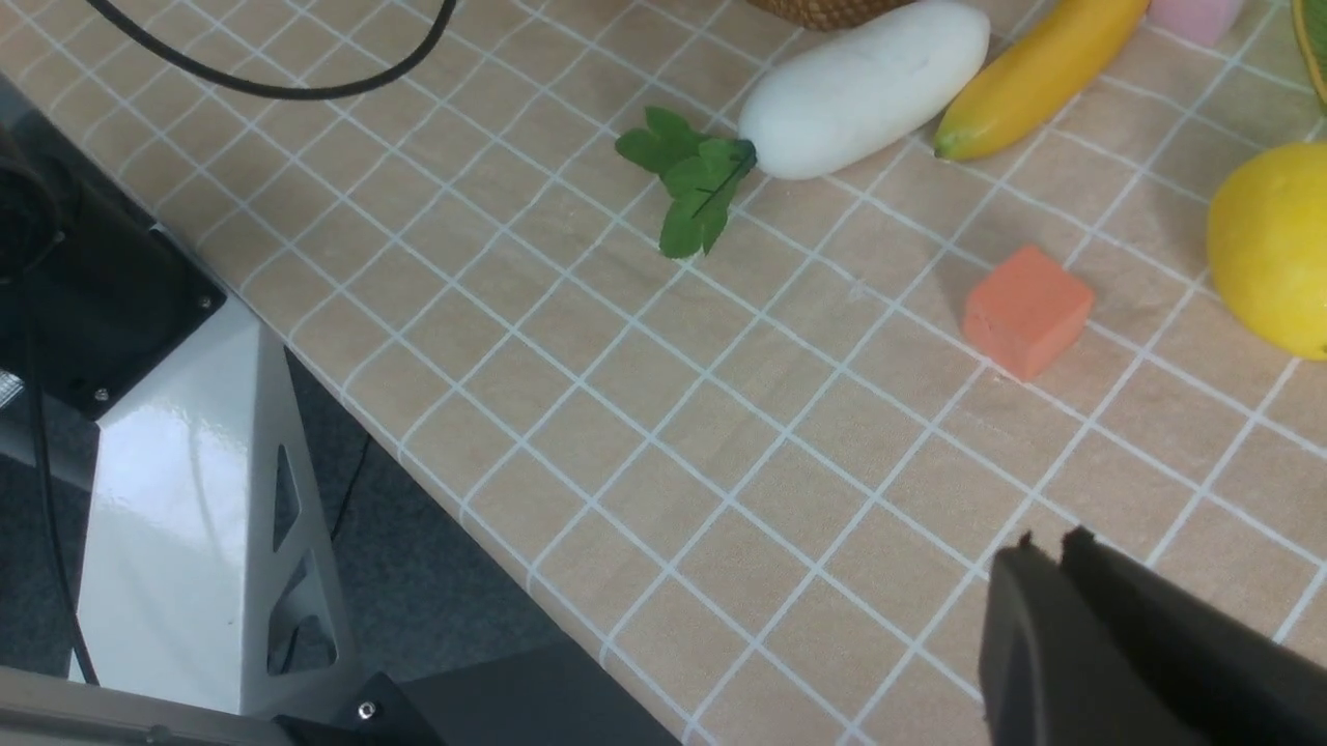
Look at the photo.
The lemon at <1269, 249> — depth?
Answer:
approx. 35.3 centimetres
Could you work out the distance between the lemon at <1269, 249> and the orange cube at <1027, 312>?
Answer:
approx. 8.7 centimetres
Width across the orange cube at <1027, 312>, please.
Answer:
approx. 4.6 centimetres
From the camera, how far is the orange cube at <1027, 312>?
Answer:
approx. 37.9 centimetres
